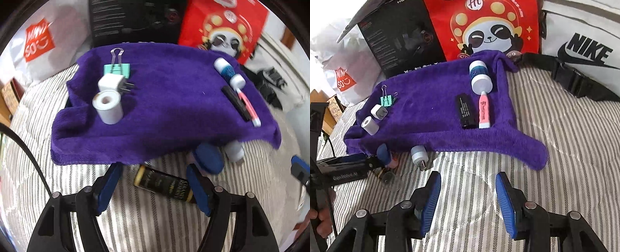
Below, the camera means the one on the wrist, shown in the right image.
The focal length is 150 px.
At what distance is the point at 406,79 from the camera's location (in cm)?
36.3

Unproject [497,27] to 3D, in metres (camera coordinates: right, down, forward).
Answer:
(0.066, -0.208, 0.271)

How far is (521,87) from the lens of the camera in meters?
0.269

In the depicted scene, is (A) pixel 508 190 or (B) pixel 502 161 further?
(B) pixel 502 161

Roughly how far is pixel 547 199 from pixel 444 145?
5.78 inches

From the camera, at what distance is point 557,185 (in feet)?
0.476

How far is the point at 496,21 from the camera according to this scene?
26.1cm

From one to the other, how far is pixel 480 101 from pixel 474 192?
5.55 inches

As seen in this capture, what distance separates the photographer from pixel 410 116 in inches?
11.40

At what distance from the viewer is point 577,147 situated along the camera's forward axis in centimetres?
16.6

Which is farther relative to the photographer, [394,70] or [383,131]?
[394,70]

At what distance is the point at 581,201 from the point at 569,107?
0.498 feet

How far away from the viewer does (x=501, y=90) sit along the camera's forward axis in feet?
0.737

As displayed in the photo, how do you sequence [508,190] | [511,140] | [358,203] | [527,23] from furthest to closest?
[527,23]
[358,203]
[511,140]
[508,190]

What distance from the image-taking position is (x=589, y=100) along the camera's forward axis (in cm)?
21.0

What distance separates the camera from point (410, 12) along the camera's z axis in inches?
10.75

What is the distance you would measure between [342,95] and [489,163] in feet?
1.679

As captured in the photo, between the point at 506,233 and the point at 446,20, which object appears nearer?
the point at 506,233

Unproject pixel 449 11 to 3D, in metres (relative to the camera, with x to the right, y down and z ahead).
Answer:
(-0.034, -0.243, 0.259)

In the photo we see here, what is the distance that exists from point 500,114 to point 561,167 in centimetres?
10.4

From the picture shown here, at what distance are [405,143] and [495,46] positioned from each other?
269mm

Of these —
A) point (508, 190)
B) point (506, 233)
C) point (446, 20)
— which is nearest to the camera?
point (508, 190)

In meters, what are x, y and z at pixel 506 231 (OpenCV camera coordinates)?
(0.043, 0.111, 0.130)
